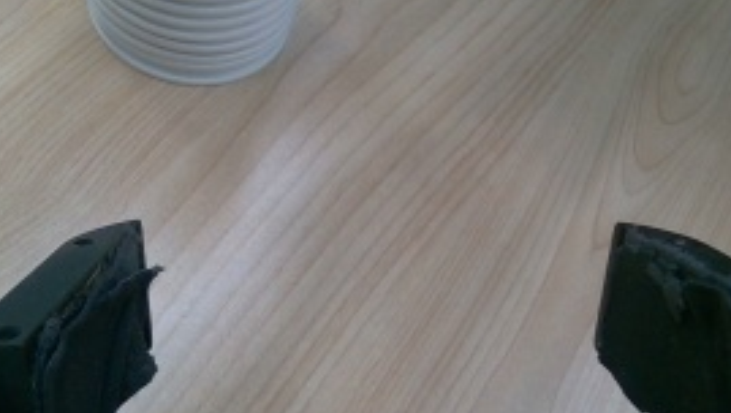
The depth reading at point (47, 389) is 5.4 centimetres.
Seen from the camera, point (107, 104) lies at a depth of 18.7 centimetres.
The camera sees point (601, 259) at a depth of 21.5 centimetres.
